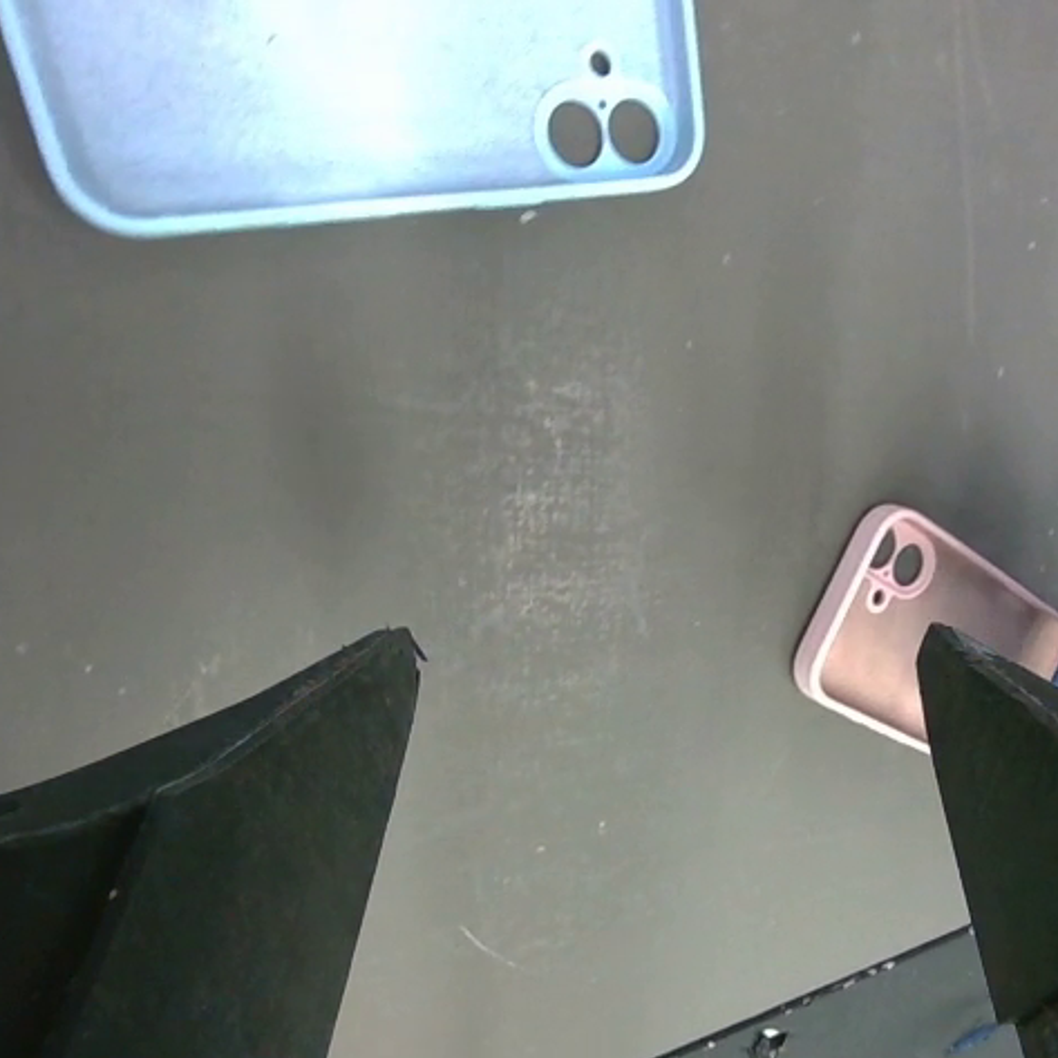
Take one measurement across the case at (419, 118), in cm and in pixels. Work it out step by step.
Actual span ≈ 15.1 cm
Opposite edges: (30, 118), (703, 118)
Span in pixels = 703 - 30 = 673 px
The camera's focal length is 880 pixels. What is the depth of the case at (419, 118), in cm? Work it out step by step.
Distance from the camera = focal length × actual span / span in pixels = 880 × 15.1 / 673 = 19.7 cm
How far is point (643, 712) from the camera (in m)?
0.279
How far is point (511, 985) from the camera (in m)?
0.276
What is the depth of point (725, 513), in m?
0.279
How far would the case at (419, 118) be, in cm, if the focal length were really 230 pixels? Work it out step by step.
Distance from the camera = focal length × actual span / span in pixels = 230 × 15.1 / 673 = 5.2 cm
